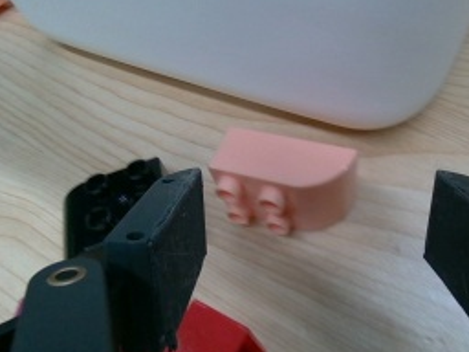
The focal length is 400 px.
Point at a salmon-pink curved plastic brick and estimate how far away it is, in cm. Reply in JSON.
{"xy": [284, 178], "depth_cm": 13.0}
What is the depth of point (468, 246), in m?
0.084
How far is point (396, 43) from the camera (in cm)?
12.7
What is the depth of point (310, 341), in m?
0.130
